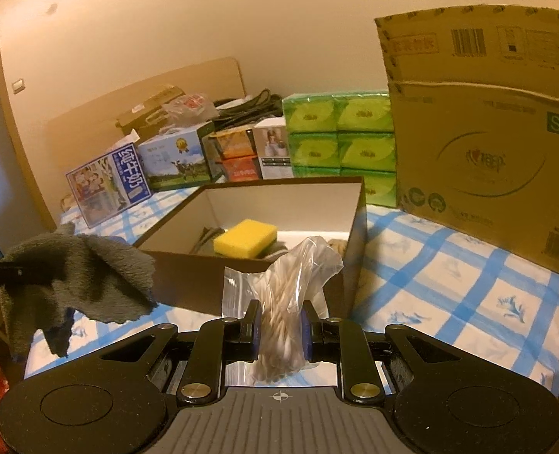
3D distance between point <460, 138> and point <93, 164>: 105.4 cm
point <93, 164> depth: 84.6 cm
point <460, 138> observed depth: 38.7 cm
point <365, 89> depth from viewpoint: 110.9 cm
